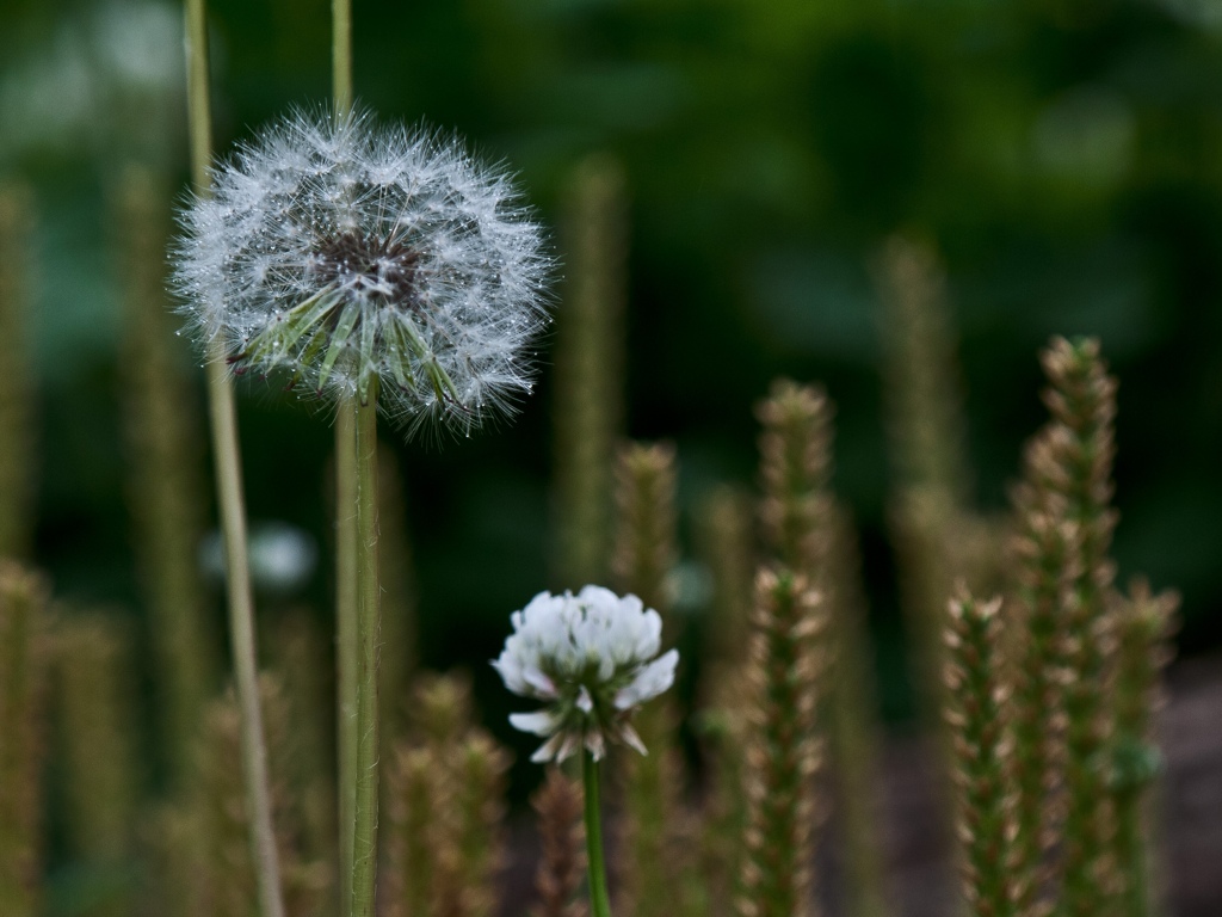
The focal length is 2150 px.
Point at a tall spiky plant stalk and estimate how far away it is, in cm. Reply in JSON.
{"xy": [165, 468], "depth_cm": 39.4}
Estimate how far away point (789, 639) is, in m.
0.231
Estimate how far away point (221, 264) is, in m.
0.238
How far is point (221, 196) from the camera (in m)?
0.241
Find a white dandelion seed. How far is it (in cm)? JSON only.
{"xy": [366, 270], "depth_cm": 22.3}
